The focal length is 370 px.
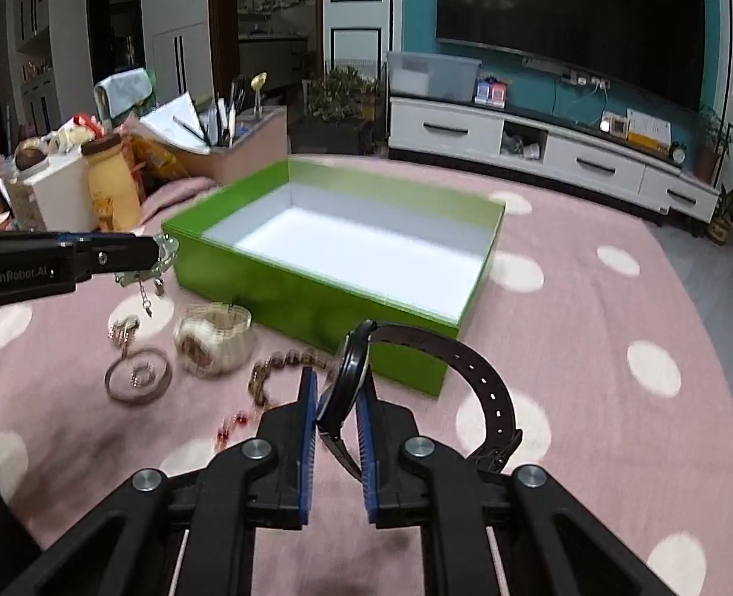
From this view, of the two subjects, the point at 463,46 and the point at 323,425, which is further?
the point at 463,46

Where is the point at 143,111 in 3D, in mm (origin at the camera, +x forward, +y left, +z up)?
(591, 462, 389)

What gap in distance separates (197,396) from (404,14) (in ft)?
7.343

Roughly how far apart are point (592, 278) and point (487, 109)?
1573 mm

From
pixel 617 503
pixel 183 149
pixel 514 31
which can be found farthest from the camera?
pixel 514 31

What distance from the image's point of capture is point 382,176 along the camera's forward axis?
1.300ft

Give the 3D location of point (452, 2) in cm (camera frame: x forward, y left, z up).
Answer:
(149.8, -51.4, 161.0)

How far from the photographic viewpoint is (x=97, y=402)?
225 millimetres

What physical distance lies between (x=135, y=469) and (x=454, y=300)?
30.2 centimetres

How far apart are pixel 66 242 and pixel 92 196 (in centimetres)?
41.2

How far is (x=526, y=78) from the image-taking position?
168.5 centimetres

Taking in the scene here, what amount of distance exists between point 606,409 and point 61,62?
165.90 inches

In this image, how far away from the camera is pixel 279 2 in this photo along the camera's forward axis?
3.073 metres

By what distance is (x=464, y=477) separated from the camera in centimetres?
6.7

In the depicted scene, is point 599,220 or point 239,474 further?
point 599,220

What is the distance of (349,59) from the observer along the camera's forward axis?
6.236 feet

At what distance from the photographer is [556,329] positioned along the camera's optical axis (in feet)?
1.035

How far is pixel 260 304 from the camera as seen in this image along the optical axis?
0.286 meters

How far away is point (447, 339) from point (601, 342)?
265 millimetres

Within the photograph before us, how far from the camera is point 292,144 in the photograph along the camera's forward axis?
185.6cm

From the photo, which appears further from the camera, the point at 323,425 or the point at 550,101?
the point at 550,101

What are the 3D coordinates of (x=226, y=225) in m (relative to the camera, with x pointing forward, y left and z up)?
(0.380, 0.154, 0.080)

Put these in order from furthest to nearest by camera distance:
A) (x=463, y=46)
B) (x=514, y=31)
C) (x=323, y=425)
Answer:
(x=463, y=46), (x=514, y=31), (x=323, y=425)
